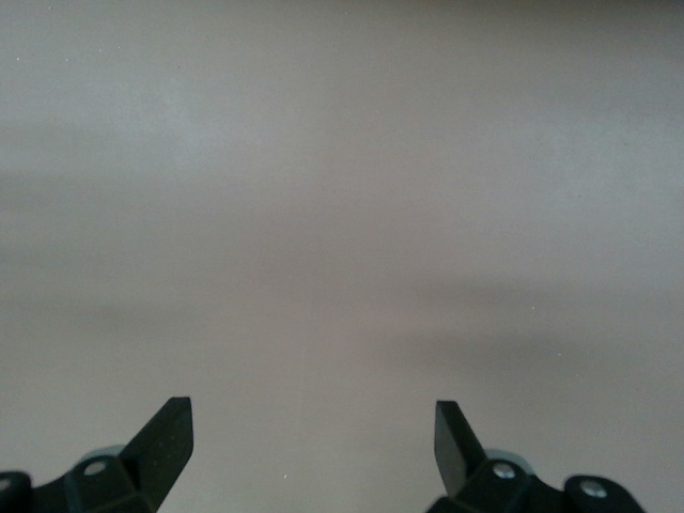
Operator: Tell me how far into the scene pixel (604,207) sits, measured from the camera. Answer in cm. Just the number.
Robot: 53.7
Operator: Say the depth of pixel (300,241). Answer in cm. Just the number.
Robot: 54.2
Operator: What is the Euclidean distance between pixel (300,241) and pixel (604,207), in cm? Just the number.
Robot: 39.9
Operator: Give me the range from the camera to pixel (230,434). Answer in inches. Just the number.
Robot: 23.1
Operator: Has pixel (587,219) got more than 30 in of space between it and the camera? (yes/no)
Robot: No.
